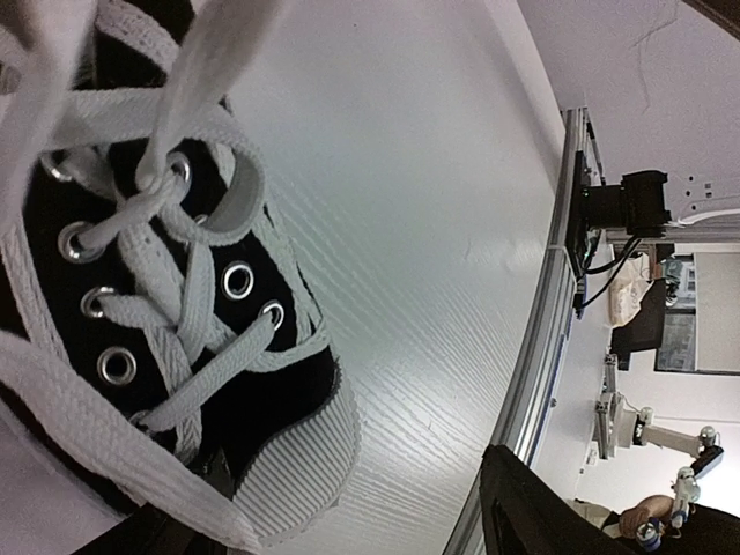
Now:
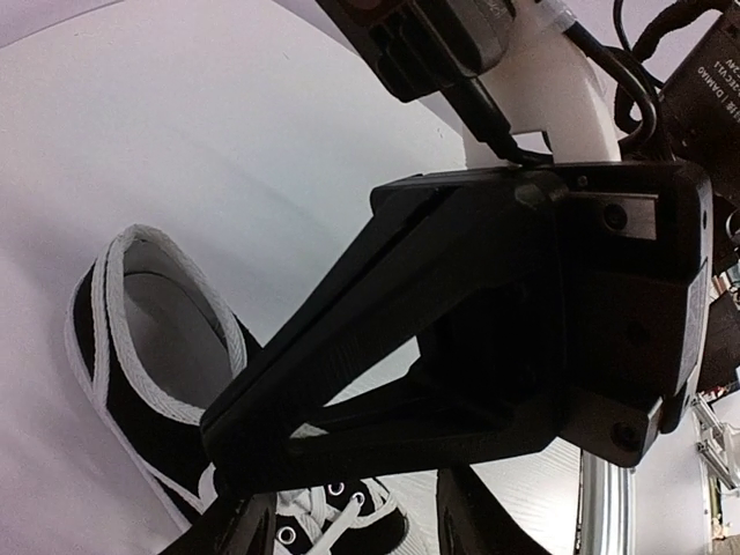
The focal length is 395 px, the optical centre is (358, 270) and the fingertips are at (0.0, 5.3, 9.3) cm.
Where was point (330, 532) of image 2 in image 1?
[208, 374]
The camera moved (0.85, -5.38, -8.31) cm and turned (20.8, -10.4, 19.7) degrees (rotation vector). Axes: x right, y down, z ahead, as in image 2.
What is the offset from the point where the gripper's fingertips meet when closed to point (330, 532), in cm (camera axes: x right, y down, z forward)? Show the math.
In image 1: (208, 374)
Lens distortion: too large to triangulate
Estimated depth: about 15.1 cm
Right of the camera: about -1.3 cm
Down from the camera: about 11.8 cm
Offset = (right, down, depth) - fingertips = (-1.3, 11.8, 15.1) - (0.0, 5.3, 9.3) = (-1.3, 6.5, 5.8) cm
Between the fingers? no
